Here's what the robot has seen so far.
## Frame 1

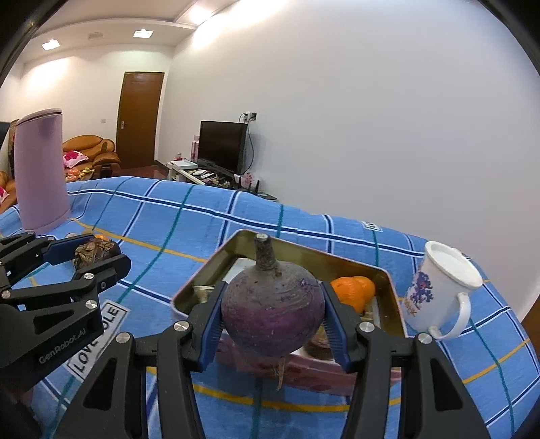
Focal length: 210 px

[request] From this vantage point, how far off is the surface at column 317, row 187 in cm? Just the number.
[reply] 136
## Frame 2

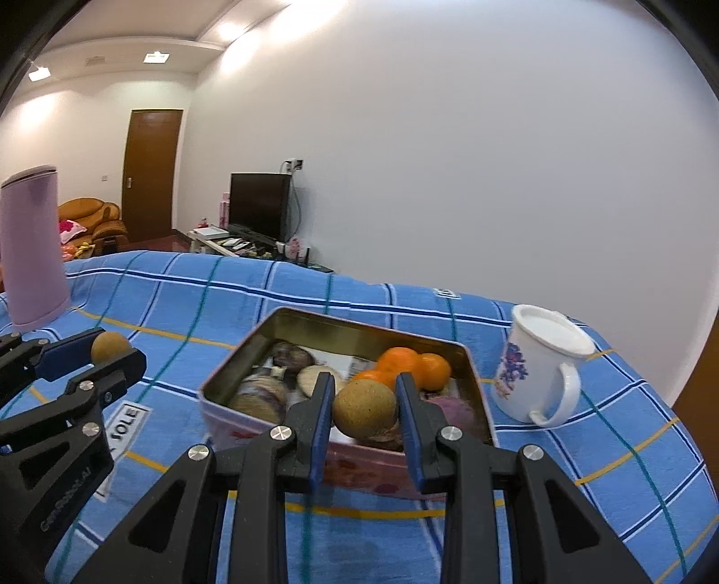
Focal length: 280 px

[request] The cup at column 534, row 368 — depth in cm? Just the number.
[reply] 21
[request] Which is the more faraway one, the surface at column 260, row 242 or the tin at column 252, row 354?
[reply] surface at column 260, row 242
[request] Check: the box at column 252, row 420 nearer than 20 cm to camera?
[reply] Yep
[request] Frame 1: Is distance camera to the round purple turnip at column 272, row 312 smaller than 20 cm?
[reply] Yep
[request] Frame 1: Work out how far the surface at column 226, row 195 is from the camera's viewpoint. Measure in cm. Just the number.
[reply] 32
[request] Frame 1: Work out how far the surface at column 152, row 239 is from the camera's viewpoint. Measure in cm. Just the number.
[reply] 27
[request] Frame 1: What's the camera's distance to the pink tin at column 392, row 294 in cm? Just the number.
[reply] 20
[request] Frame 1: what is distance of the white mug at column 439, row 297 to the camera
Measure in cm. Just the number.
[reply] 17
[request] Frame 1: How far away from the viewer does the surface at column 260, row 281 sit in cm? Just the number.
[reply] 9
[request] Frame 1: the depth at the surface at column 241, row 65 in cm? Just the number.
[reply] 157
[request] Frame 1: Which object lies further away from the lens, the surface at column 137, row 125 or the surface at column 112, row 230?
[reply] surface at column 137, row 125
